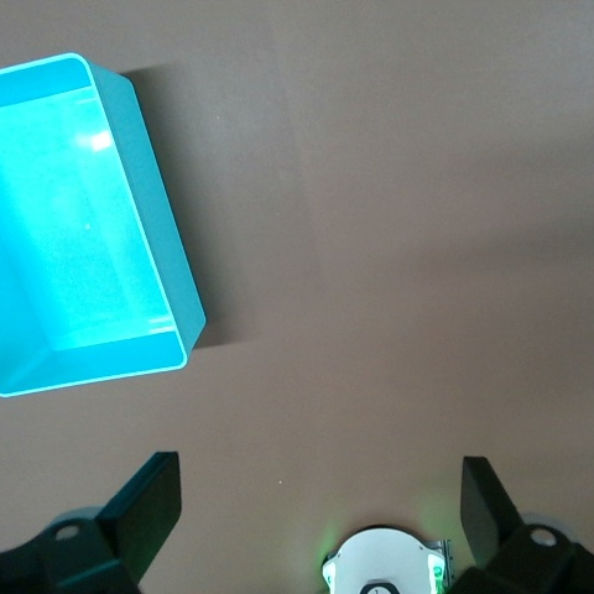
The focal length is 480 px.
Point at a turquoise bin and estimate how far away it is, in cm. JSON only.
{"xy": [73, 290], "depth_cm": 61.2}
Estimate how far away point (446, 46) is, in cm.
50.4
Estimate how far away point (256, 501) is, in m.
0.716
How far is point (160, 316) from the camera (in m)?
0.620
